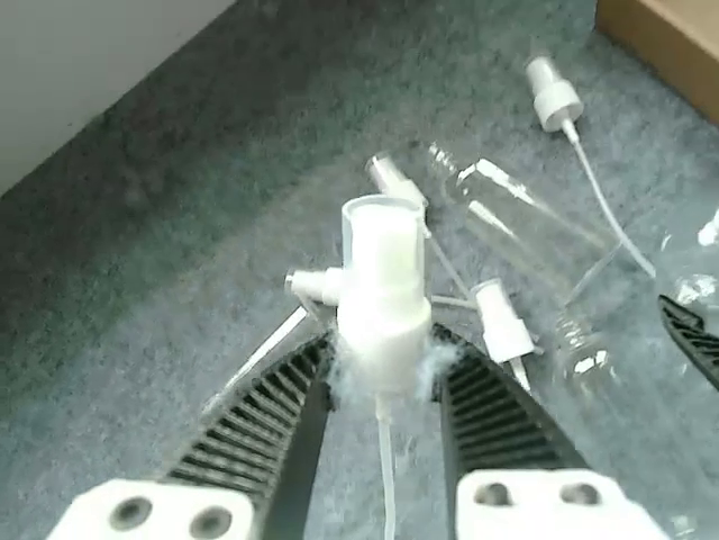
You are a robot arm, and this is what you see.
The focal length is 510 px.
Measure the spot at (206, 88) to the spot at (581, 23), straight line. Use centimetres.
25.6 cm.
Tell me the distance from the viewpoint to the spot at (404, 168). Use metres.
0.319 m.
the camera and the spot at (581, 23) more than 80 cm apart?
No.
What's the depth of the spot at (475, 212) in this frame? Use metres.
0.301 m.
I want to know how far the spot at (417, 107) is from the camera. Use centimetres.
32.7 cm.
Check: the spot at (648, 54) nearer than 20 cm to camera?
No.
